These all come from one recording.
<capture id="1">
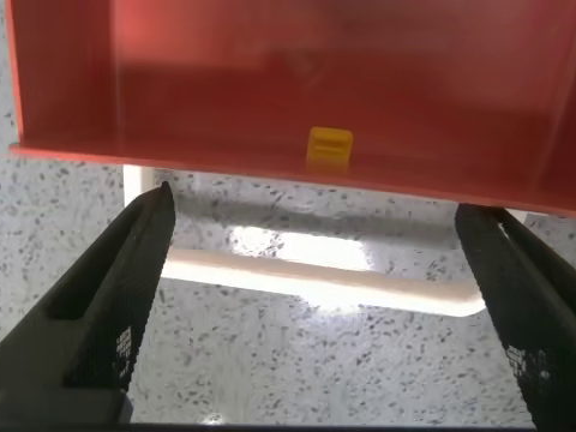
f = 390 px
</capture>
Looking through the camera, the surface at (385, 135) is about 17.9 cm away.
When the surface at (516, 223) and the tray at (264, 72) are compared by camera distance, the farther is the tray at (264, 72).
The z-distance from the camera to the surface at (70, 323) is 7.3 cm.
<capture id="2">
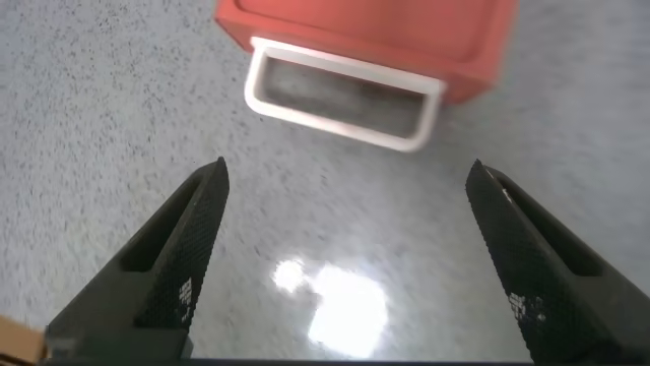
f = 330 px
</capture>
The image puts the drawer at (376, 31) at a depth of 21.1 cm.
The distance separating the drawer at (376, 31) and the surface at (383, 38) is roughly 0.7 cm.
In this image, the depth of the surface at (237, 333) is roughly 31.8 cm.
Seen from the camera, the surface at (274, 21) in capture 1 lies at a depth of 17.0 cm.
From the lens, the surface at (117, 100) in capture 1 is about 17.4 cm away.
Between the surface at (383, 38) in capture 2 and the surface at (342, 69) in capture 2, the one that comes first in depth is the surface at (383, 38) in capture 2.
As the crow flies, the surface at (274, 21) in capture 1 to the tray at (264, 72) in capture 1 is 2.2 cm.
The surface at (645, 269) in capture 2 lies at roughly 26.7 cm from the camera.
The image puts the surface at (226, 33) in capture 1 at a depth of 17.2 cm.
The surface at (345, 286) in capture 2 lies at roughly 30.2 cm from the camera.
